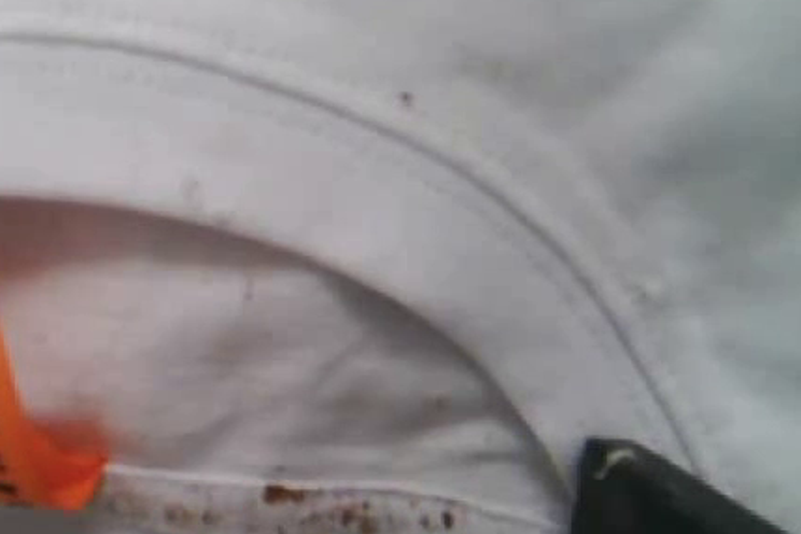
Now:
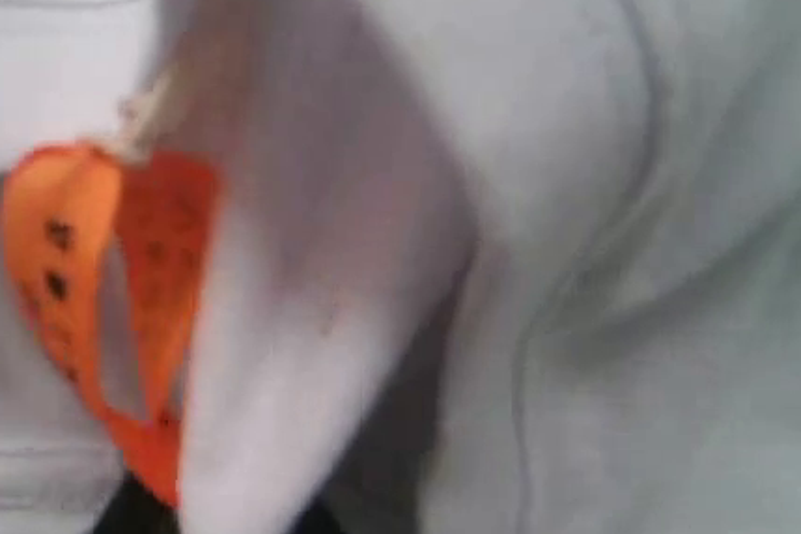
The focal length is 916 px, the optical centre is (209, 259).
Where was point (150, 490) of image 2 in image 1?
on the gripper
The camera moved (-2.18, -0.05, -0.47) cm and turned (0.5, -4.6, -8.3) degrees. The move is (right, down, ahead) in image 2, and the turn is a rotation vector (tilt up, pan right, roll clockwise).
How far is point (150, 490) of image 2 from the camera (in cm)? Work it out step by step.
Same point in image 1: it moves with the camera, so can't triangulate
Depth by eye ~ 9.9 cm
